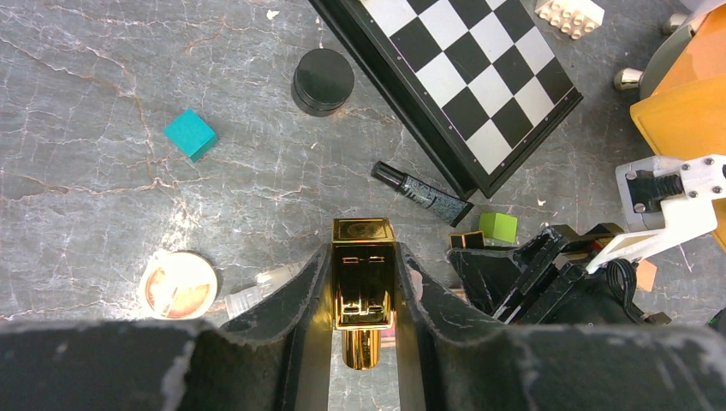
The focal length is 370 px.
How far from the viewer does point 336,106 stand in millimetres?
291

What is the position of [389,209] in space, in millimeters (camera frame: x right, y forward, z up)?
(18, 329, -2)

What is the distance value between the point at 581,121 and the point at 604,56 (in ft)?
0.302

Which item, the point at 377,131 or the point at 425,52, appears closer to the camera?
the point at 425,52

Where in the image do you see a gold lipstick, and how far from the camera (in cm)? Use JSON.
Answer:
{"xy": [363, 283], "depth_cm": 13.4}

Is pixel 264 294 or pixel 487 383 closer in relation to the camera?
pixel 487 383

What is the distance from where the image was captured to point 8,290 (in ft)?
0.775

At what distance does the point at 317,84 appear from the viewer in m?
0.281

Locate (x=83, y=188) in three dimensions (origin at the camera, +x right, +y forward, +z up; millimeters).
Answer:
(-197, 253, 12)

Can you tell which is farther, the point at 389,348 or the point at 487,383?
the point at 389,348

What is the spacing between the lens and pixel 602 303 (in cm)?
22.6

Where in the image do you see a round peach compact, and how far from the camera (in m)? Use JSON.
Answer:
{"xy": [179, 285], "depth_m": 0.256}

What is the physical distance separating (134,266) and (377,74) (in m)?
0.243

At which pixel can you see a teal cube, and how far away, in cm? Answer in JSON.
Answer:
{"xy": [191, 134], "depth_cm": 25.5}

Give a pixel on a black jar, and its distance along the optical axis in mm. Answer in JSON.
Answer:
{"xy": [322, 81], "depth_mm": 282}

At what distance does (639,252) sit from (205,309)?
282mm

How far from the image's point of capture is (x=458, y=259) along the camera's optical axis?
12.73 inches

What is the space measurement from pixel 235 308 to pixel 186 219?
7.7 cm

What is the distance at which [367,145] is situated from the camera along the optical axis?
1.070ft

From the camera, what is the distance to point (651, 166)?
20.0 cm

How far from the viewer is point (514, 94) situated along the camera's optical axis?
33.7 centimetres
